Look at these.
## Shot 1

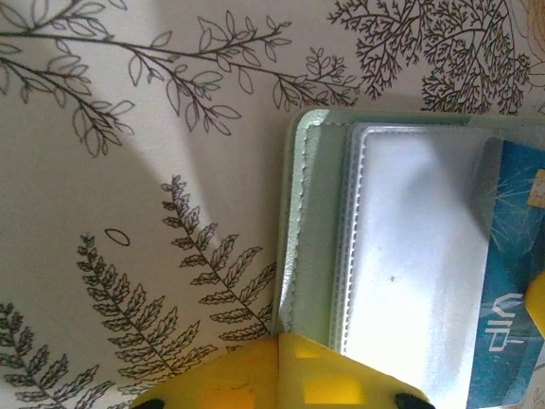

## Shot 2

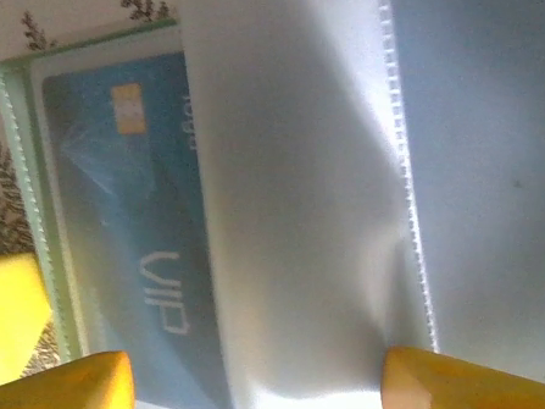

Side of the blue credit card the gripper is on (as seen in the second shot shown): right
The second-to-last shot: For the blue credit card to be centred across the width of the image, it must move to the left.
